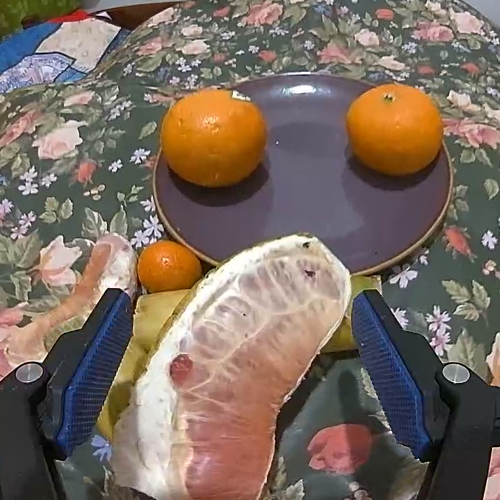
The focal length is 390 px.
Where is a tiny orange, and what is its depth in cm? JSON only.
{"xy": [166, 265], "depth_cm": 18.1}
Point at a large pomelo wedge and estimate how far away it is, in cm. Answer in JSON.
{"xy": [194, 438], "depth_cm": 9.7}
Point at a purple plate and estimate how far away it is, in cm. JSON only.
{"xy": [311, 186], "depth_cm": 24.1}
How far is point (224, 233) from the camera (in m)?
0.218
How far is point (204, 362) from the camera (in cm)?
11.1
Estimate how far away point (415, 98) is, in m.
0.211
